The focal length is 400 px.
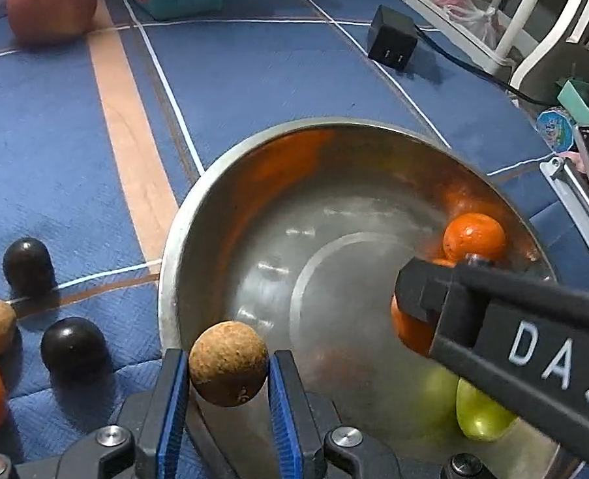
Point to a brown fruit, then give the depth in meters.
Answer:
(229, 363), 0.107 meters

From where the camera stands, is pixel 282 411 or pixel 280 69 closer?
pixel 282 411

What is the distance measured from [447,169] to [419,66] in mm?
188

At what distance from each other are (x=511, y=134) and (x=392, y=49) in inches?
5.81

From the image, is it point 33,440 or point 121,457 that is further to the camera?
point 33,440

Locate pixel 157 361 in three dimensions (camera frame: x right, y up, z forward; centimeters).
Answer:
(-5.7, -5.2, 15.6)

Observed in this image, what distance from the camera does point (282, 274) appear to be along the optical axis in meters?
0.197

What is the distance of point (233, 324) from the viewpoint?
11.8 centimetres

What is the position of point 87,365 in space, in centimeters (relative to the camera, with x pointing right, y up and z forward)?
(-7.9, -4.9, 13.4)

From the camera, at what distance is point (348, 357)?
7.24 inches

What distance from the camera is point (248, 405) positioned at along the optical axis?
0.510ft

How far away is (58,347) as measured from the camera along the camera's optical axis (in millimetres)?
127

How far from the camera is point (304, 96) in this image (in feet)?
0.923

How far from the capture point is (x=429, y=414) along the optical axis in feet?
0.586

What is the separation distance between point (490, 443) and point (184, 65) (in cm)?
31.1

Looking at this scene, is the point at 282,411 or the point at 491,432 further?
the point at 491,432

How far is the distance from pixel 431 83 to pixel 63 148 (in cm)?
32.8

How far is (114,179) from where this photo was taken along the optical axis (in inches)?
7.77
